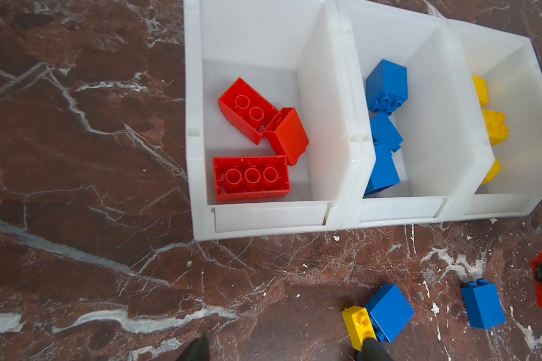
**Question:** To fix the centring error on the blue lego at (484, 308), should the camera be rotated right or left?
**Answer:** right

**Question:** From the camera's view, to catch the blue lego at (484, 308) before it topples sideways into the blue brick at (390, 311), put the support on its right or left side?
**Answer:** left

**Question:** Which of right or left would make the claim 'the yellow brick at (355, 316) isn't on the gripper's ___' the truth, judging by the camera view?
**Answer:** left

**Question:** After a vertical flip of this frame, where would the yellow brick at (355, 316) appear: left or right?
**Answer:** right

